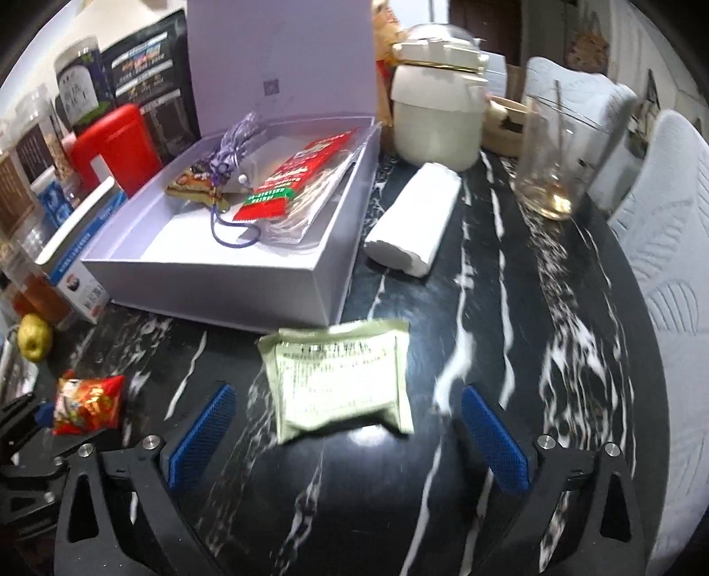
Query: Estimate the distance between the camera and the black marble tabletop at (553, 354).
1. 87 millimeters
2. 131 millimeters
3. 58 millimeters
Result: 2
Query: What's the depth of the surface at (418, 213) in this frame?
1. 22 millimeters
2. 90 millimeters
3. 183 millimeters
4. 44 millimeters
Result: 3
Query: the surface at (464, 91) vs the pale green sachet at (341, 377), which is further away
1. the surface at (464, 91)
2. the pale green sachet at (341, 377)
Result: 1
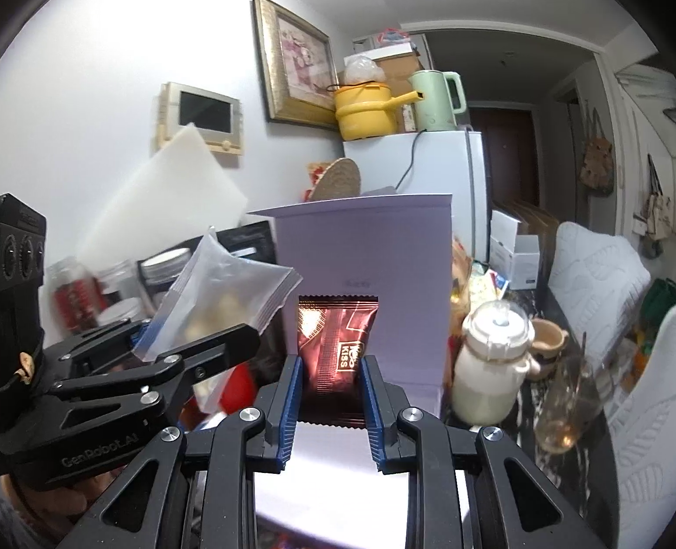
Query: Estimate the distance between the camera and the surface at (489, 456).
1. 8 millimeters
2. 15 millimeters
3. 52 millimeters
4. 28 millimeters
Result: 3
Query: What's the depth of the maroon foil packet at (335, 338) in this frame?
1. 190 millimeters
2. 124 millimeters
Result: 2
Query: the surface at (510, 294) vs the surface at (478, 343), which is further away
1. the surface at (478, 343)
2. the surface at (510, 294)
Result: 2
